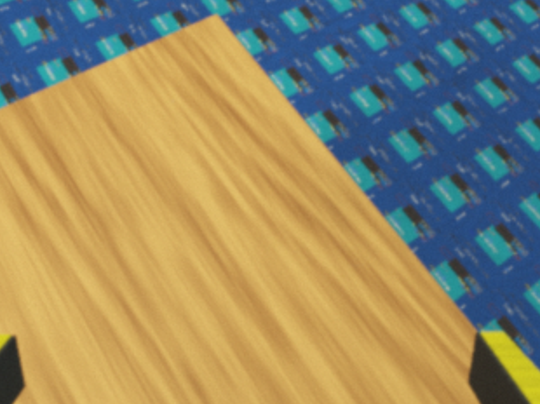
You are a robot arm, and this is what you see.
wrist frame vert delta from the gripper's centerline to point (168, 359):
down 6.4 centimeters
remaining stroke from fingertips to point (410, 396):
8.2 centimeters
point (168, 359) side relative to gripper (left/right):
left
